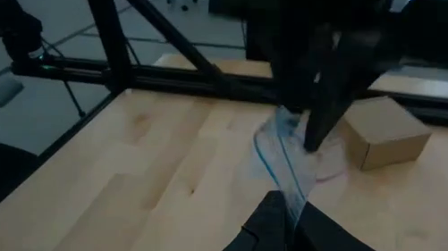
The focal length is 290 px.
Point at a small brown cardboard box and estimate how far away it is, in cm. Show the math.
Location: (387, 136)
Endpoints: (345, 138), (421, 122)
Size in the image = √((421 - 345)² + (138 - 122)²) = 78 px
Actual size ≈ 11.4 cm
Depth = focal length × actual size / size in the image = 290 × 11.4 / 78 = 42.4 cm
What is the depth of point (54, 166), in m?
0.433
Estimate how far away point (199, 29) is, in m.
2.953
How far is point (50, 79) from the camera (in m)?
0.644
